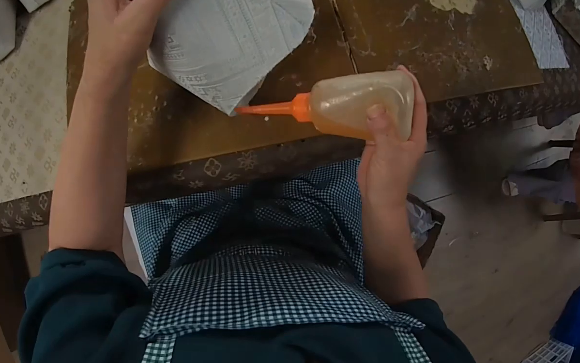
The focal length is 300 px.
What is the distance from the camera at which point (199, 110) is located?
0.345 metres

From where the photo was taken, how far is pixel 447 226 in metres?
1.157

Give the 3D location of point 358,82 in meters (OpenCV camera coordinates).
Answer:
(0.066, -0.092, 0.264)

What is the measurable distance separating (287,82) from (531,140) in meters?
1.407

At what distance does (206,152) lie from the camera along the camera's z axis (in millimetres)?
349

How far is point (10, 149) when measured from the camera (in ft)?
1.062

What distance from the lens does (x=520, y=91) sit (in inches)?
15.25

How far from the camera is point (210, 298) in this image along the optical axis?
0.249 meters

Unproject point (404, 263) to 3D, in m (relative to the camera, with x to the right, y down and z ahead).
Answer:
(0.140, 0.100, 0.331)

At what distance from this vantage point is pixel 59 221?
0.224m

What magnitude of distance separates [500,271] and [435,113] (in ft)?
3.827

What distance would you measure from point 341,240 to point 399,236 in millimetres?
203

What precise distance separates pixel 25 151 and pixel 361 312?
1.686 feet

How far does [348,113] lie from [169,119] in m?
0.217

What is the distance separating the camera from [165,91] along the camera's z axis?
1.120 feet

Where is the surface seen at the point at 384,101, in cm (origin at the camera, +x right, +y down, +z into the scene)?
(8.9, -7.2, 25.8)

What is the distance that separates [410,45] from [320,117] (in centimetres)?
20.8

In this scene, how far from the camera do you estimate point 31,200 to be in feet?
1.076
